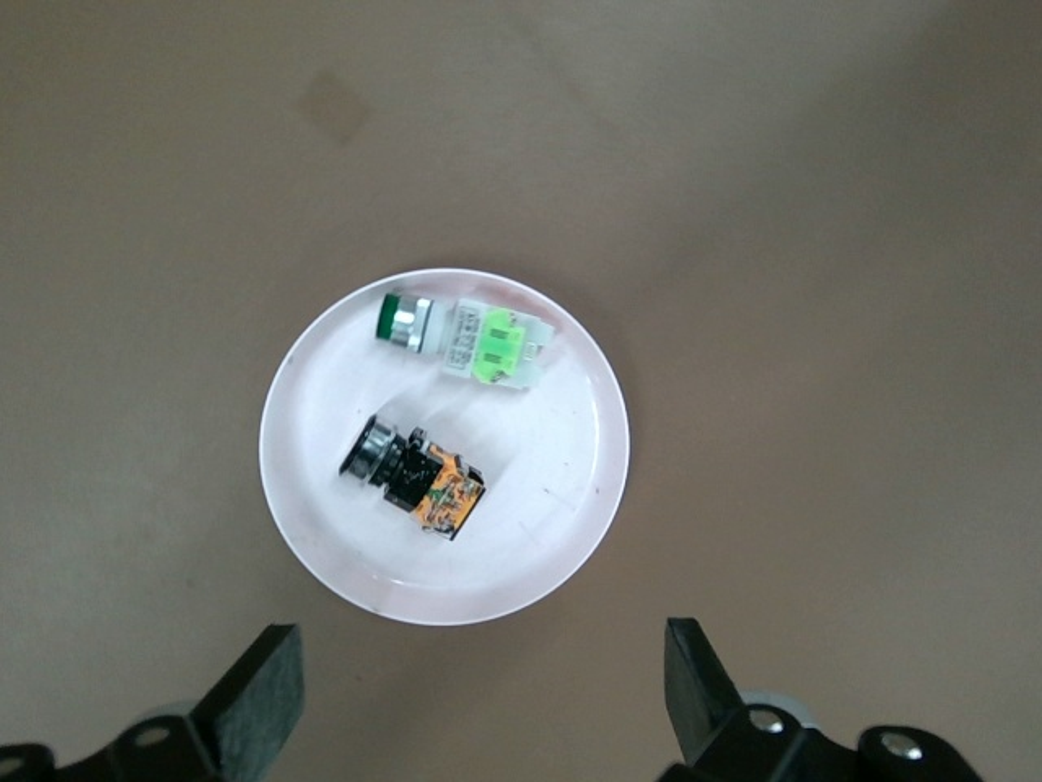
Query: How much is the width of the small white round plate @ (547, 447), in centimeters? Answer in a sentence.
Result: Edge to edge, the small white round plate @ (547, 447) spans 18.5 cm.
